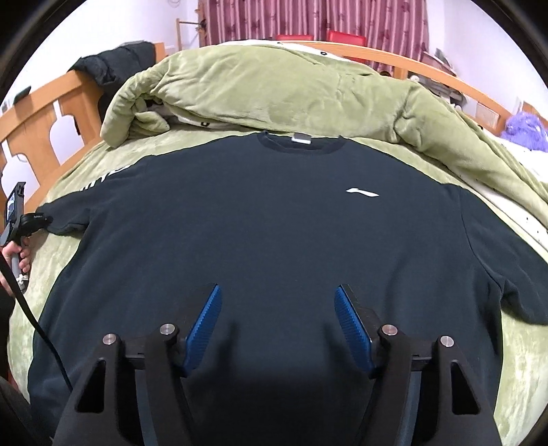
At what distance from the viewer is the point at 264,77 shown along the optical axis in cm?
42.9

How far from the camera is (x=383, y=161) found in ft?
1.086

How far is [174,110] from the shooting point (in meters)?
0.471

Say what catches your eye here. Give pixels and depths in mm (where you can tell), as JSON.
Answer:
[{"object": "green bed sheet", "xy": [521, 360]}, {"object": "bunched green duvet", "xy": [291, 93], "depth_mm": 427}, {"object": "dark navy sweatshirt", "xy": [274, 223], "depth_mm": 227}]

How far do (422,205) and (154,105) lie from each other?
75.3cm

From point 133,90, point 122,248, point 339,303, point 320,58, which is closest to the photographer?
point 339,303

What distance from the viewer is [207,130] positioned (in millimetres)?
485

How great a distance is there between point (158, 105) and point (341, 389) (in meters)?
0.787

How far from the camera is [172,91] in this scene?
0.416 m

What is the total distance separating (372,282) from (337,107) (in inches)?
16.59

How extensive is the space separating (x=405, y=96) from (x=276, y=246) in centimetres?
48.6

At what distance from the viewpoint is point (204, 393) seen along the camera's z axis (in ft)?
0.381

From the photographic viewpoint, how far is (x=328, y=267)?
0.628 ft

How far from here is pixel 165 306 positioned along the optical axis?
0.168 metres

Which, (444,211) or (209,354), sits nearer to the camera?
(209,354)

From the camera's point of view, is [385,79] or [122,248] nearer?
[122,248]

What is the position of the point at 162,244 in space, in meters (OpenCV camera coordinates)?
(-0.128, 0.012, 0.211)

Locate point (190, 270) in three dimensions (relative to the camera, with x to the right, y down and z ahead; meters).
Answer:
(-0.085, 0.035, 0.191)
